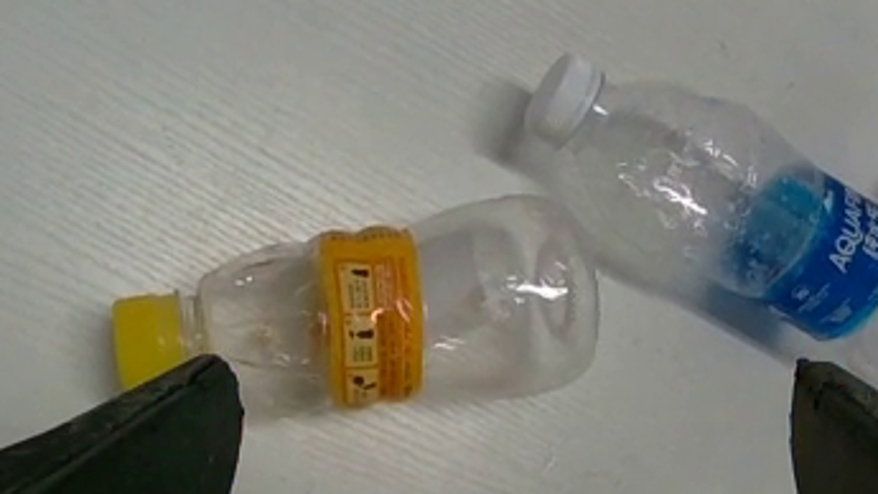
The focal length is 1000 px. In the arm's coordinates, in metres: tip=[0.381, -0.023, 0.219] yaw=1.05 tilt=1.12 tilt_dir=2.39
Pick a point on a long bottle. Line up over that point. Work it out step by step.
Long bottle: pixel (685, 189)
Spot straight below the gripper: (262, 419)
Gap right in the picture ≈ 0.133 m
Gap up in the picture ≈ 0.082 m
Picture right, in the arm's axes = (cos(yaw), sin(yaw)) = (cos(1.05), sin(1.05)) = (0.498, 0.867)
Picture up, in the arm's axes = (-sin(yaw), cos(yaw)) = (-0.867, 0.498)
Move = gap right · picture right + gap up · picture up = 0.133 · (0.498, 0.867) + 0.082 · (-0.867, 0.498) = (-0.005, 0.156) m
Goal = tip + move = (0.381, -0.023) + (-0.005, 0.156) = (0.376, 0.133) m
Distance to move = √((-0.005)² + 0.156²) = 0.156 m
Lined up before the move (within 0.02 m)? 0.156 ≥ 0.02, so no
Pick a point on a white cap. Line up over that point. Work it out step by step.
White cap: pixel (568, 92)
Spot straight below the gripper: (262, 419)
Gap right in the picture ≈ 0.086 m
Gap up in the picture ≈ 0.111 m
Picture right, in the arm's axes = (cos(yaw), sin(yaw)) = (cos(1.05), sin(1.05)) = (0.498, 0.867)
Picture up, in the arm's axes = (-sin(yaw), cos(yaw)) = (-0.867, 0.498)
Move = gap right · picture right + gap up · picture up = 0.086 · (0.498, 0.867) + 0.111 · (-0.867, 0.498) = (-0.053, 0.130) m
Goal = tip + move = (0.381, -0.023) + (-0.053, 0.130) = (0.328, 0.107) m
Distance to move = √((-0.053)² + 0.130²) = 0.140 m
Lined up before the move (within 0.02 m)? 0.140 ≥ 0.02, so no
